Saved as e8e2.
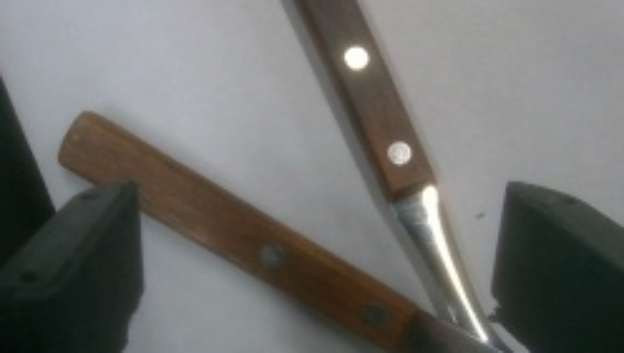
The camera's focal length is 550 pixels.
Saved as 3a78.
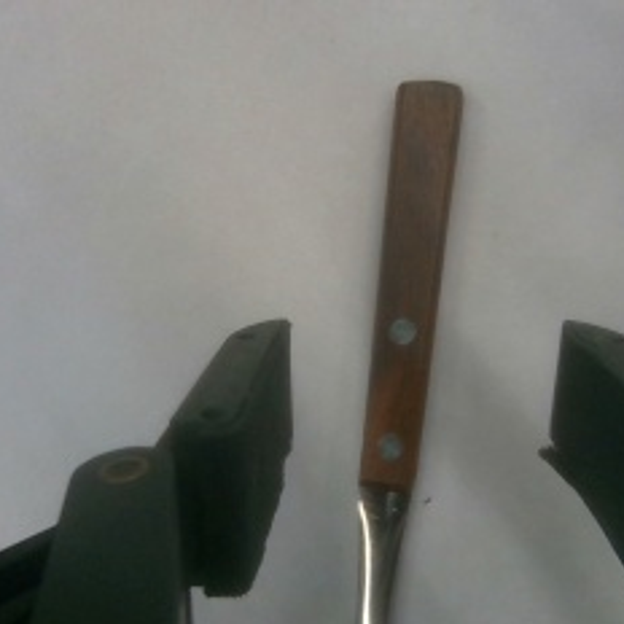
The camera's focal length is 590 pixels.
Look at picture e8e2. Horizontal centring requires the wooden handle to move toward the right.
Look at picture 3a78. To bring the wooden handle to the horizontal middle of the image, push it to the left.
